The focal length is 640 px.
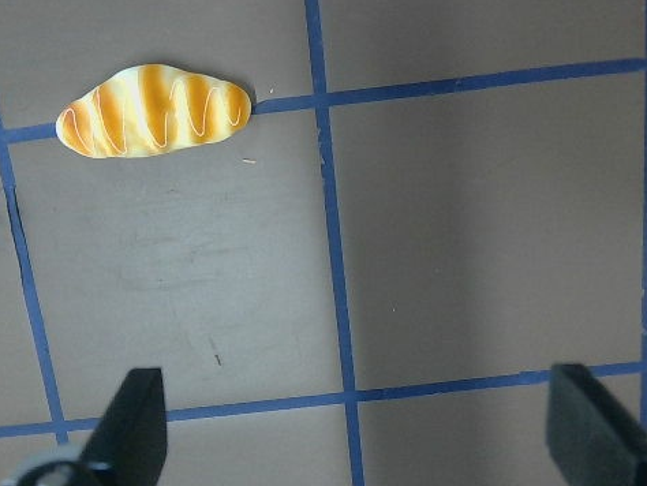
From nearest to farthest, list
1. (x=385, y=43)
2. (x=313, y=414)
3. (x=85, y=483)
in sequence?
1. (x=85, y=483)
2. (x=385, y=43)
3. (x=313, y=414)

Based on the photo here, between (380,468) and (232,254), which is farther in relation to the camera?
(380,468)

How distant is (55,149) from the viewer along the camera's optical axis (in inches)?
18.35

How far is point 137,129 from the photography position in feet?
1.42

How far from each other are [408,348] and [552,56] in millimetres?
245

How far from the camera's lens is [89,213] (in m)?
0.48

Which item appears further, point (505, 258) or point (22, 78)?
point (505, 258)

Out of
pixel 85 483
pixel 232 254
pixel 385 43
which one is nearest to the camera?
pixel 85 483

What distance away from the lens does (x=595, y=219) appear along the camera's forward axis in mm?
489

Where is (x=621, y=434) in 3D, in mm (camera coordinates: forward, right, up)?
(114, 53, -34)

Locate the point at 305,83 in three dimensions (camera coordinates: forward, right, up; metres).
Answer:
(0.457, -0.013, 0.115)

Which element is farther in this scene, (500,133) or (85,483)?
(500,133)

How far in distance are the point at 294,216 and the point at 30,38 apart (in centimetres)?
22.7

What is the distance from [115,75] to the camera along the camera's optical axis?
17.02 inches

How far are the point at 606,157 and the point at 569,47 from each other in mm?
87

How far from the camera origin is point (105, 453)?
0.11m

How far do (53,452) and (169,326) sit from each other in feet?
0.50

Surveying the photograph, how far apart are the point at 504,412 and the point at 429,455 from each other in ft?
0.23

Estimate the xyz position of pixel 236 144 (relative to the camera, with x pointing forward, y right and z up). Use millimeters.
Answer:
(468, -64, 73)

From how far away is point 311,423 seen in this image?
530 millimetres

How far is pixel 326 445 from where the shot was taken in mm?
536

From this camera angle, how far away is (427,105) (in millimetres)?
464

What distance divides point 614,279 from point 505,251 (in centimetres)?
9.0
